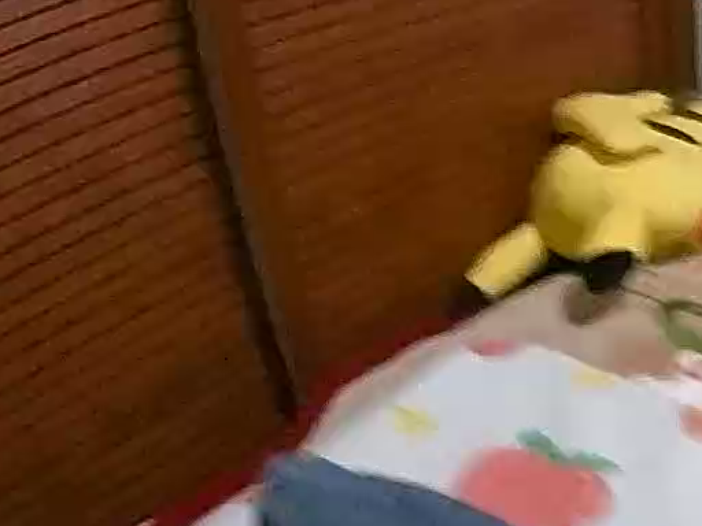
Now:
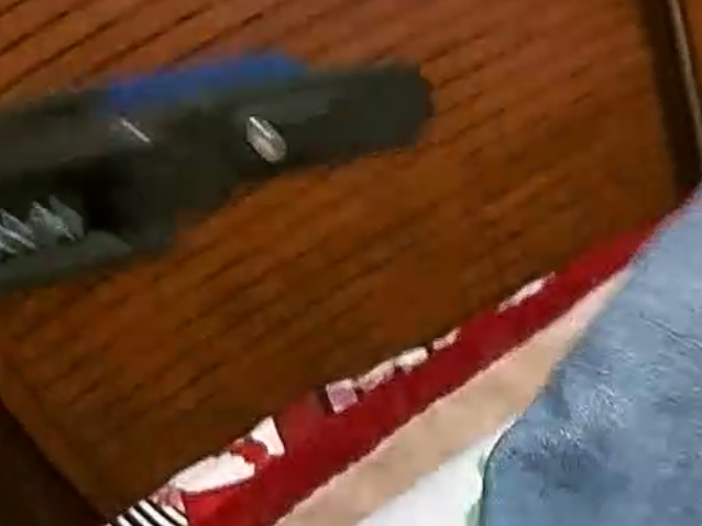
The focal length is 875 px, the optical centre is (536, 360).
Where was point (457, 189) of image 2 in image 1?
[84, 441]
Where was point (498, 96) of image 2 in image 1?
[114, 361]
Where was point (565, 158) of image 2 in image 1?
[177, 410]
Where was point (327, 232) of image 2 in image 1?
out of view
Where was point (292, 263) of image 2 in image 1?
out of view
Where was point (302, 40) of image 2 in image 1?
out of view
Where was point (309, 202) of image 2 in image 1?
out of view
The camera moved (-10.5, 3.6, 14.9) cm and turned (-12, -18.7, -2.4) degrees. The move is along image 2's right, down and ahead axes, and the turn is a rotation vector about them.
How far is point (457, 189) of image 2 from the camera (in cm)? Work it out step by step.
Match in image 1: (84, 441)
Lens distortion: too large to triangulate
Depth ≈ 73.4 cm
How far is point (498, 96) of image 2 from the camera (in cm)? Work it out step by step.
Match in image 1: (114, 361)
Lens distortion: too large to triangulate
Depth ≈ 70.9 cm
